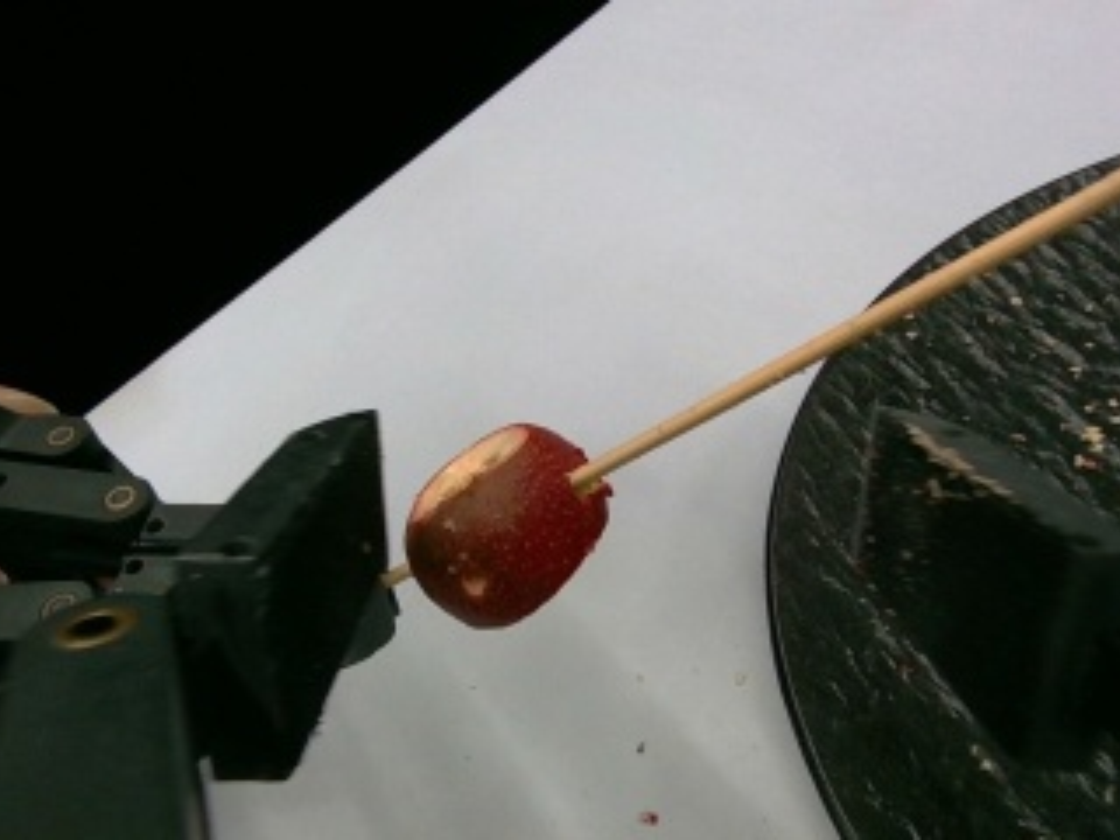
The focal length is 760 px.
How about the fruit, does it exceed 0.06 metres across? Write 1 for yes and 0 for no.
0
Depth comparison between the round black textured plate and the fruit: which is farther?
The round black textured plate is further away.
